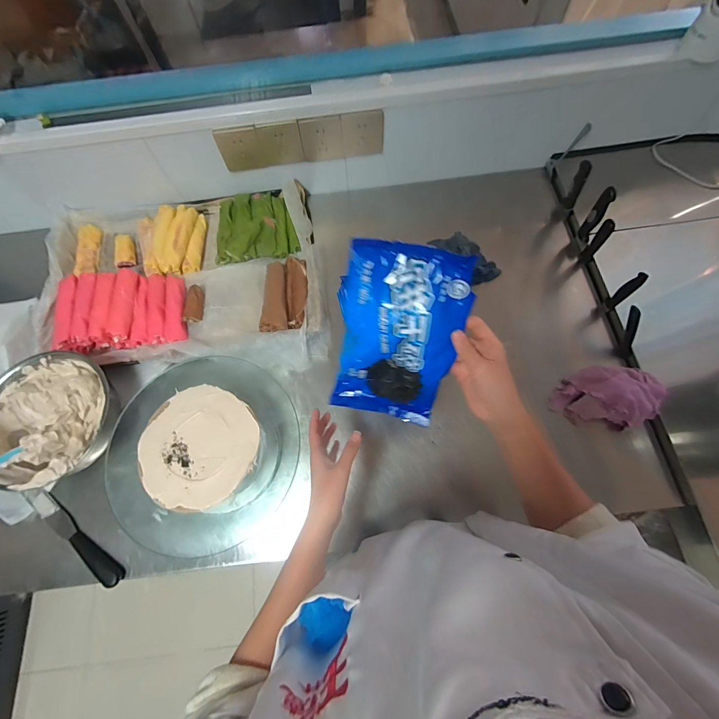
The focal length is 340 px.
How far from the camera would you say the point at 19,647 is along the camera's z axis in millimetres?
1153

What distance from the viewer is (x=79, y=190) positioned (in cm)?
74.9

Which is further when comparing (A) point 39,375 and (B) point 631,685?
(A) point 39,375

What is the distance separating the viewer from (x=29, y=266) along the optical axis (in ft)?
2.99

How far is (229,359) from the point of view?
0.64 m

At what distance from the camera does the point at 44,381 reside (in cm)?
64.2

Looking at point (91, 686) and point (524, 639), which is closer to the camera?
point (524, 639)

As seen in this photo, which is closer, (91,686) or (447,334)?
(447,334)

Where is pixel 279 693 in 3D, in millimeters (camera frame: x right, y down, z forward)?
(-54, 225, 230)

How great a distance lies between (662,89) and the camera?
774mm

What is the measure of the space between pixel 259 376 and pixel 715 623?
0.58m

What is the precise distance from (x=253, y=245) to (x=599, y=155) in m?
0.89

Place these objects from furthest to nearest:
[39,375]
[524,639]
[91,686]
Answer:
[91,686] → [39,375] → [524,639]

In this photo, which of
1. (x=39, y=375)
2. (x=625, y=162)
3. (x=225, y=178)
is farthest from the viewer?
(x=625, y=162)

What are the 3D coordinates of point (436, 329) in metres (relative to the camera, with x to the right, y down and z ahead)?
(0.089, -0.034, 0.392)

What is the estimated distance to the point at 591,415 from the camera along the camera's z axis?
64.5 cm

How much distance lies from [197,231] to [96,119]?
25.5 centimetres

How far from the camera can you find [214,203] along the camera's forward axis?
824 mm

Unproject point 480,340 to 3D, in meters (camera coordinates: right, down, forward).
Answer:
(0.144, -0.023, 0.406)

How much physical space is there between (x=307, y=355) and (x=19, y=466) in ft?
1.74

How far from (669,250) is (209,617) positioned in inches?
77.72

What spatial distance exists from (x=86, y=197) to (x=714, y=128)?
1506 millimetres

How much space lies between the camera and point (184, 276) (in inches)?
30.20
